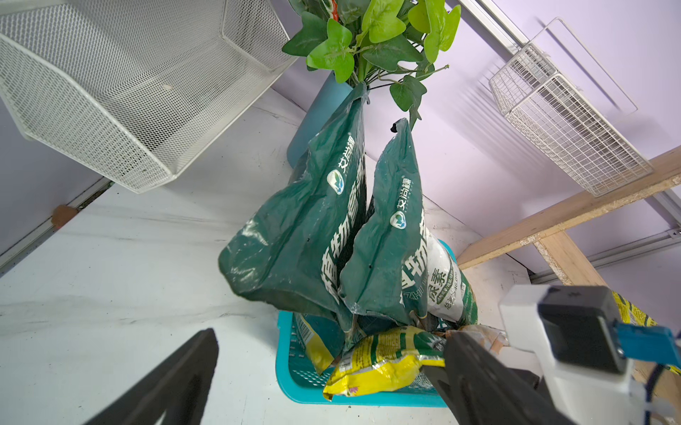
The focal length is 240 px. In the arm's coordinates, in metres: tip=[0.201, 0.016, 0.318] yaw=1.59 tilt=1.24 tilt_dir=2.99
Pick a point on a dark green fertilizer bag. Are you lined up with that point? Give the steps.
Dark green fertilizer bag: at (284, 257)
Where the gripper would land if lowered vertically: (228, 407)
Gap right in the picture ≈ -0.022 m, ignoring height (the point only appears right of the landing spot because of the viewpoint)
Gap up in the picture ≈ 0.040 m
Picture right, in the arm's axes = (cos(yaw), sin(yaw)) = (cos(1.59), sin(1.59)) = (-0.019, 1.000)
Picture up, in the arm's axes = (-sin(yaw), cos(yaw)) = (-1.000, -0.019)
Move = gap right · picture right + gap up · picture up = -0.022 · (-0.019, 1.000) + 0.040 · (-1.000, -0.019) = (-0.040, -0.023) m
New position = tip + move = (0.201, 0.016) + (-0.040, -0.023) = (0.161, -0.007) m
Length of the move = √((-0.040)² + (-0.023)²) = 0.046 m
Lined up (within 0.02 m)? 0.046 ≥ 0.02, so no
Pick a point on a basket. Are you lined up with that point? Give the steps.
Basket: at (128, 81)
Where the gripper would land if lowered vertically: (228, 407)
Gap right in the picture ≈ -0.251 m
Gap up in the picture ≈ 0.331 m
Picture right, in the arm's axes = (cos(yaw), sin(yaw)) = (cos(1.59), sin(1.59)) = (-0.019, 1.000)
Picture up, in the arm's axes = (-sin(yaw), cos(yaw)) = (-1.000, -0.019)
Move = gap right · picture right + gap up · picture up = -0.251 · (-0.019, 1.000) + 0.331 · (-1.000, -0.019) = (-0.326, -0.257) m
New position = tip + move = (0.201, 0.016) + (-0.326, -0.257) = (-0.125, -0.241) m
Length of the move = √((-0.326)² + (-0.257)²) = 0.415 m
Lined up (within 0.02 m)? 0.415 ≥ 0.02, so no
